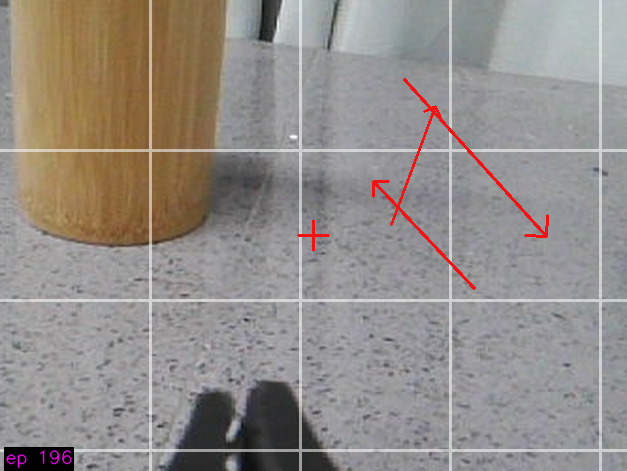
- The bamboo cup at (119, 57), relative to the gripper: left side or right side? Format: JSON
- {"answer": "left"}
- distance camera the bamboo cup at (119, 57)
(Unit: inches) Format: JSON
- {"answer_in": 13}
